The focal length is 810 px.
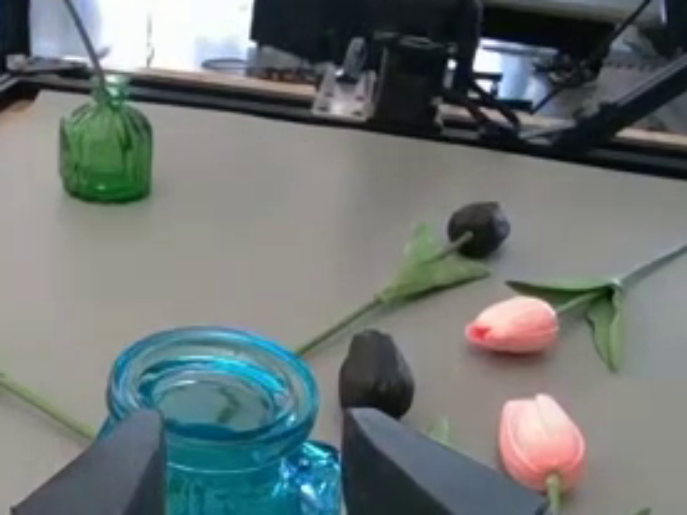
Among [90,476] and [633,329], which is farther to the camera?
[633,329]

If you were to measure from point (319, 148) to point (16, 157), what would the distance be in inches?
10.20

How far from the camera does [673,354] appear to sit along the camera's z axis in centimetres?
49.2

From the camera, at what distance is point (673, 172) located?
2.582 ft

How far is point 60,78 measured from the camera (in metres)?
0.783

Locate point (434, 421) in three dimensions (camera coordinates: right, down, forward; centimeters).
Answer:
(4.1, 7.9, 39.5)

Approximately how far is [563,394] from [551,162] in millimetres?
368

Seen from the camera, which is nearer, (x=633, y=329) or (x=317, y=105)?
(x=633, y=329)

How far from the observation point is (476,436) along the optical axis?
15.36 inches

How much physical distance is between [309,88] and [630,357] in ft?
1.600

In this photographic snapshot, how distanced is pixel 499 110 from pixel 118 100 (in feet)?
1.246

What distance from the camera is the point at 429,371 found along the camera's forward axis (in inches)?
17.03

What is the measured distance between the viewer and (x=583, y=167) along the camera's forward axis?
2.514 ft

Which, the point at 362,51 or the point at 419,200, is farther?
the point at 362,51

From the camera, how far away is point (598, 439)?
404 millimetres

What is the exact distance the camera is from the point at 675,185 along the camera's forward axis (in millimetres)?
758

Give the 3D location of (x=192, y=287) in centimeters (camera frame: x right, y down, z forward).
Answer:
(-8.9, 1.8, 47.1)

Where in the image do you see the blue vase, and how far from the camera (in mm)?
(225, 513), 164 mm
